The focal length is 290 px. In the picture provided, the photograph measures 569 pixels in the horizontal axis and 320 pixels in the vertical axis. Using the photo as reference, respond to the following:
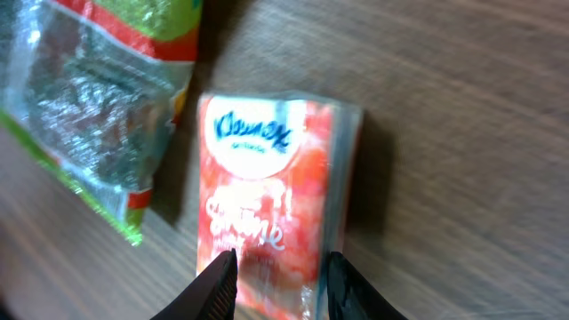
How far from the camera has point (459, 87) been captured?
0.087 meters

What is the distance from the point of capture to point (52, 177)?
0.205 meters

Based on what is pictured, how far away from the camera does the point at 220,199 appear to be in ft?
0.319

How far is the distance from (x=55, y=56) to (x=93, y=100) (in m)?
0.028

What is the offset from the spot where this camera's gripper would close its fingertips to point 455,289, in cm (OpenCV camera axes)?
(5.8, 0.9, 0.0)

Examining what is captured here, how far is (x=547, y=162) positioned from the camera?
0.080 meters

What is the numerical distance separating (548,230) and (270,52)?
0.107 metres

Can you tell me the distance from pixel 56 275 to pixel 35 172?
0.081 meters

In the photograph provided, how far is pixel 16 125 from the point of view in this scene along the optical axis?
0.155 meters

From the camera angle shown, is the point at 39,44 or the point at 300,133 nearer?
the point at 300,133

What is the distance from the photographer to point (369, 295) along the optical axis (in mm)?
64

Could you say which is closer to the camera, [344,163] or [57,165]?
[344,163]

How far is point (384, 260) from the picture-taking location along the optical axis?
105mm

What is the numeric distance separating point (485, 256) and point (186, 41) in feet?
0.436

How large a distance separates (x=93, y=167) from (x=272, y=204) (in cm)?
9.3

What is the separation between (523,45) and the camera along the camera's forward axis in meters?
0.079

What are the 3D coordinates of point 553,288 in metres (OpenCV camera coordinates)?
(0.079, 0.038, 0.083)

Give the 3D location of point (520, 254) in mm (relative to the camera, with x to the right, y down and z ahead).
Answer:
(72, 29, 86)

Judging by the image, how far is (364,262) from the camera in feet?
0.355

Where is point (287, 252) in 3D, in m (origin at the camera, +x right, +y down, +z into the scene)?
(0.002, 0.028, 0.088)

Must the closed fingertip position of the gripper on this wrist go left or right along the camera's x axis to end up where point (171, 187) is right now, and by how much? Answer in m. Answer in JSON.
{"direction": "left", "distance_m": 0.058}

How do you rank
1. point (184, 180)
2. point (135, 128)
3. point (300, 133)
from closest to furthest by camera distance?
1. point (300, 133)
2. point (135, 128)
3. point (184, 180)

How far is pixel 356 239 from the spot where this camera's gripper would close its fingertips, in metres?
0.032

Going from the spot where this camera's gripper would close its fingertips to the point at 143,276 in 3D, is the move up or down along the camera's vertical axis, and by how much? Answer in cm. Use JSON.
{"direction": "down", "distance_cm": 3.5}

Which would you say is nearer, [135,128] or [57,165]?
[135,128]

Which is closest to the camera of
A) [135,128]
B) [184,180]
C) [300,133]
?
[300,133]
